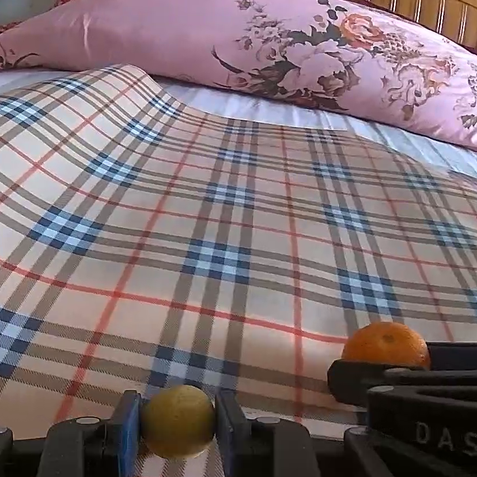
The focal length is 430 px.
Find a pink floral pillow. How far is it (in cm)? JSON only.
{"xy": [204, 22], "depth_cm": 60.3}
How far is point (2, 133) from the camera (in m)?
0.291
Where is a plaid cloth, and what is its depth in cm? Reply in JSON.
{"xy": [34, 254], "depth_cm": 24.5}
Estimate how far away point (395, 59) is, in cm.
60.6
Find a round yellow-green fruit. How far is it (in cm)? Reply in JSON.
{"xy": [178, 417], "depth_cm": 13.2}
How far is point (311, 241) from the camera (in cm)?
30.1
